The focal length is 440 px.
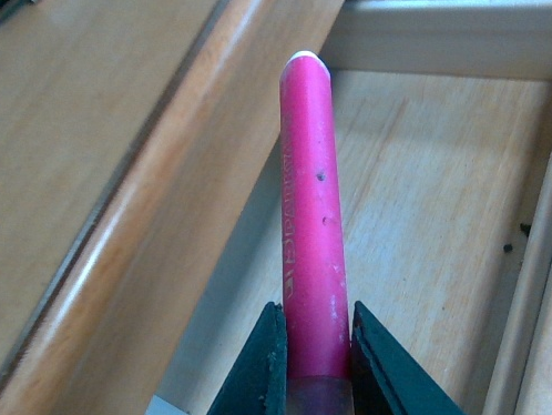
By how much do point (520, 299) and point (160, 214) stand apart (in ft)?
0.583

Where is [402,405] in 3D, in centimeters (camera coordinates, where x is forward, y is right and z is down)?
(6.7, 2.0, 3.1)

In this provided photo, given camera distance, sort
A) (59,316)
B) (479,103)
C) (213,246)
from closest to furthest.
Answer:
(59,316)
(213,246)
(479,103)

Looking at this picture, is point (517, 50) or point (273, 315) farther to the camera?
point (517, 50)

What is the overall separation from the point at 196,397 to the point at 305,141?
0.250 metres

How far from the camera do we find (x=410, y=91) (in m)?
0.390

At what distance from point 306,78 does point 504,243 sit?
22.9 cm

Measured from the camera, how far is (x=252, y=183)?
251 millimetres

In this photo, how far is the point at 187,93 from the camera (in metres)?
0.184

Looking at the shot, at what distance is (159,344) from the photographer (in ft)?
0.708

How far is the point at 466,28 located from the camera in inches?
13.53

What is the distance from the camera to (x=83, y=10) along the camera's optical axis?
0.817 feet

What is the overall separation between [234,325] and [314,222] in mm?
248

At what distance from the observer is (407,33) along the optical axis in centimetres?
36.9

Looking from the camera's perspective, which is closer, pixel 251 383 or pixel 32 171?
pixel 251 383

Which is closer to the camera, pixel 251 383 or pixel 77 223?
pixel 251 383

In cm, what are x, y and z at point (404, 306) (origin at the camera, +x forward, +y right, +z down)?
(30.2, 8.8, 6.9)

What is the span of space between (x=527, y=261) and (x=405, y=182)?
0.441ft

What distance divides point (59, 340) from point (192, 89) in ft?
0.358

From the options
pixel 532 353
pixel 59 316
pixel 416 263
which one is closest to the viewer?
pixel 59 316

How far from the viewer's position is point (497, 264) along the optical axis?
0.294 m

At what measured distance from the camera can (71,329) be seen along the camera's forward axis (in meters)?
0.153

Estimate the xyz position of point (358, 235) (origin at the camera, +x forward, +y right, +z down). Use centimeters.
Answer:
(34.2, 6.4, 2.2)
